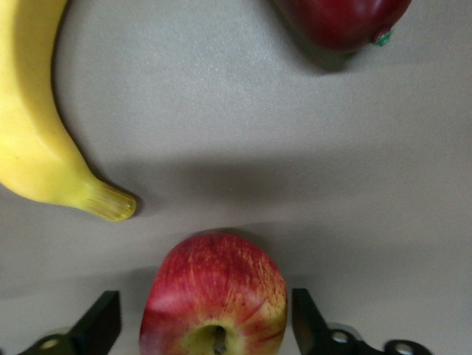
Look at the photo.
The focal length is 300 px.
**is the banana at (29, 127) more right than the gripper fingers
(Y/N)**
N

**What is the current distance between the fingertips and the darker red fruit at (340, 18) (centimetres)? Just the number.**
14.5

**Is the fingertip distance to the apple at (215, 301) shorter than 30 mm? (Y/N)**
N

